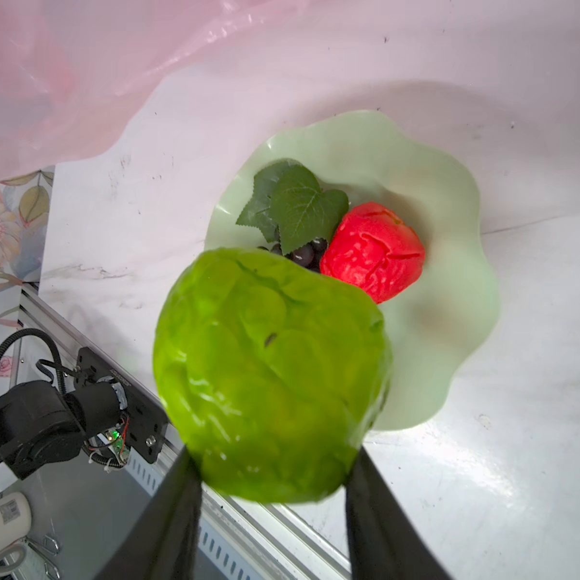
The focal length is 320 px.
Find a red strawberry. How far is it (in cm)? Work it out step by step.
Location: (372, 250)
Edges: (336, 230), (419, 276)
Size in the image = sqrt((419 - 336)**2 + (276 - 230)**2) = 95 px
True size ~ 6.7 cm
Depth = focal length * true size / size in the image = 320 * 6.7 / 95 = 22.6 cm
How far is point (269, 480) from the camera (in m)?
0.072
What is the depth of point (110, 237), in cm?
47.0
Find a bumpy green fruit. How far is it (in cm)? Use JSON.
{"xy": [269, 376], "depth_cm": 7.1}
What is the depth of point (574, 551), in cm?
22.2
